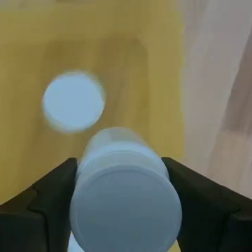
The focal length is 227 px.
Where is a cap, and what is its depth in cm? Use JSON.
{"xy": [125, 203], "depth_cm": 7.3}
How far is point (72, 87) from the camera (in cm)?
13.9
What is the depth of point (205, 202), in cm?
6.7
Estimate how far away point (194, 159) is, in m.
0.214
